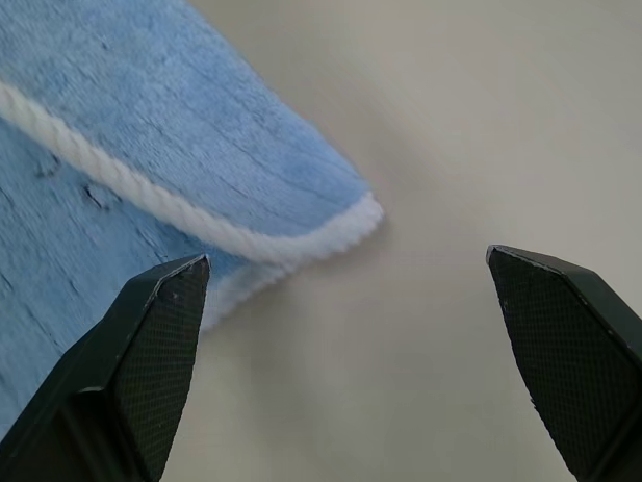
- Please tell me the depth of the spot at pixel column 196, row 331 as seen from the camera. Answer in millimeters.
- Roughly 92 millimeters.
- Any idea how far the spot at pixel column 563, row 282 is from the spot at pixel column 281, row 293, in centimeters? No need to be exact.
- Approximately 8 centimeters.
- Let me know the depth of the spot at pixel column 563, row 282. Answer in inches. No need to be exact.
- The camera is 3 inches from the spot at pixel column 563, row 282.
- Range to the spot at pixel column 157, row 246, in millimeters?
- I'd estimate 108 millimeters.
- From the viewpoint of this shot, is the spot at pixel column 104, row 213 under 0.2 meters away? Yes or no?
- Yes.
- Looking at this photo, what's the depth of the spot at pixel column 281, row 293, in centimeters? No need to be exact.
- 13 centimeters.
